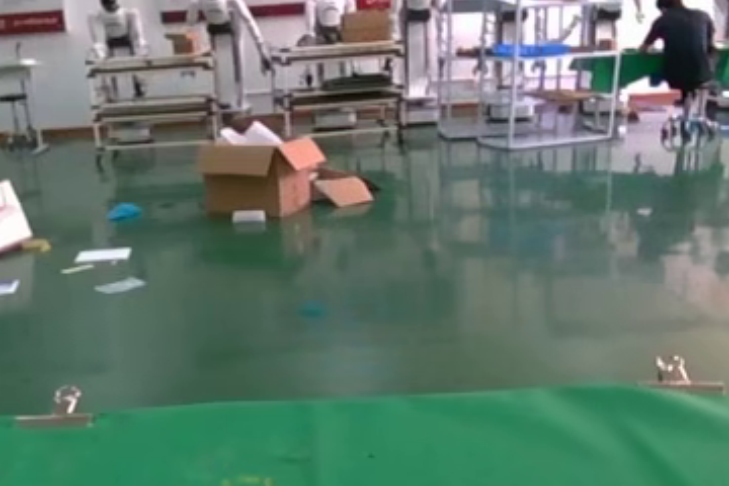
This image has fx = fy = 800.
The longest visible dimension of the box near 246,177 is 0.6 metres.
